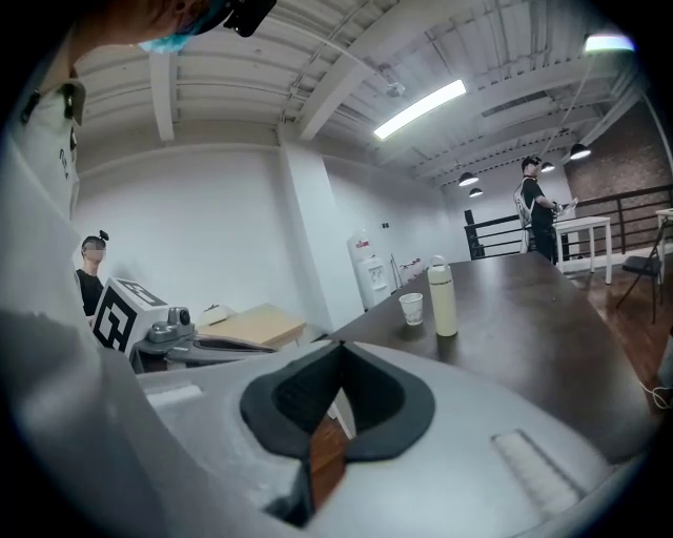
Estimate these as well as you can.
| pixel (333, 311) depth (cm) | 175 |
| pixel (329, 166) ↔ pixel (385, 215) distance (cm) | 133 |
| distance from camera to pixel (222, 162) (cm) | 133 |
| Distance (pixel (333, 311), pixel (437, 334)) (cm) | 145 |
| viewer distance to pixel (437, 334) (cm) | 38 |
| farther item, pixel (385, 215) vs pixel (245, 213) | pixel (385, 215) |
